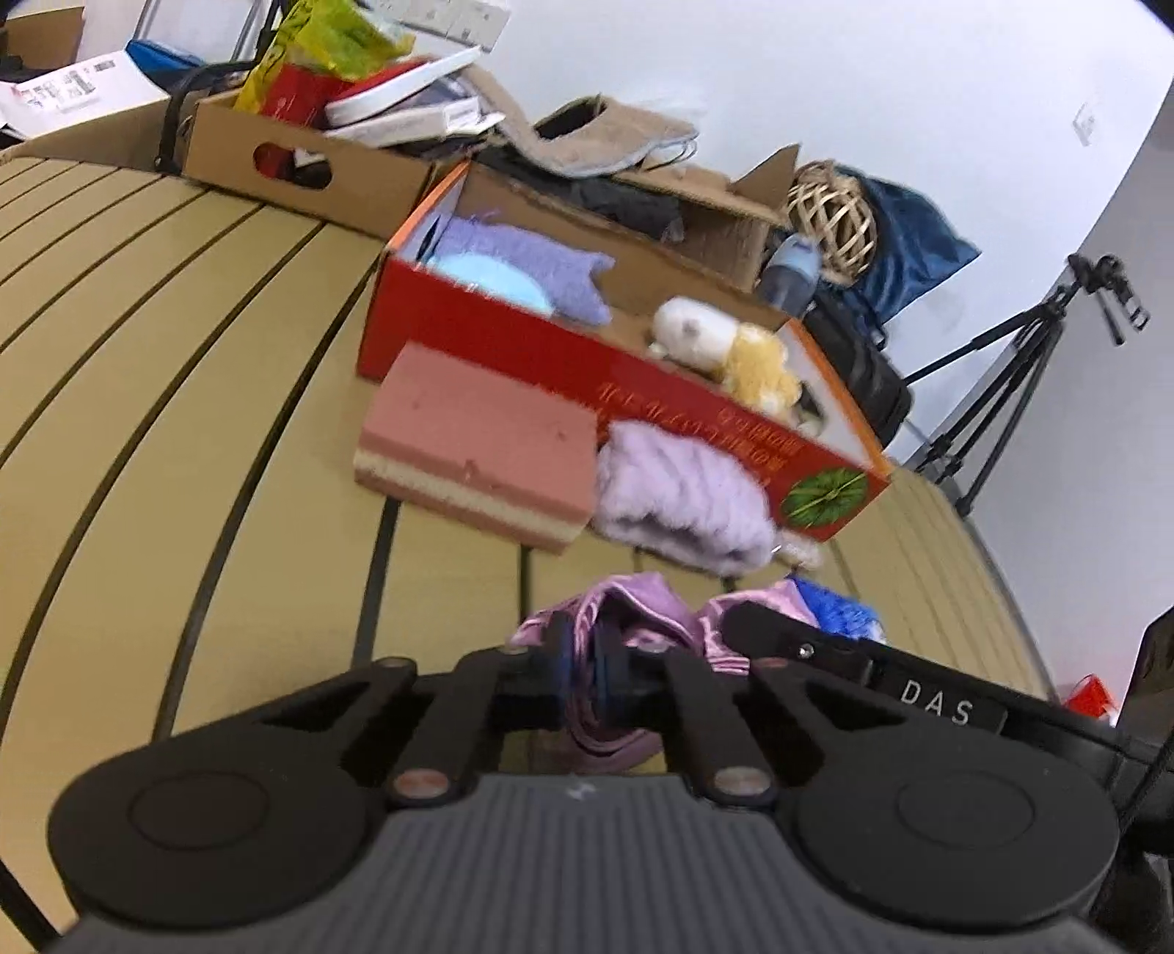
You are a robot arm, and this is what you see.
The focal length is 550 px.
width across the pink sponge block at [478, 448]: 100 mm
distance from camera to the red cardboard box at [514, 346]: 247 mm
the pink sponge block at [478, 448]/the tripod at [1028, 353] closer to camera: The pink sponge block
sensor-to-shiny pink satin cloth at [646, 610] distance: 157 mm
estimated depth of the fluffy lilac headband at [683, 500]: 247 mm
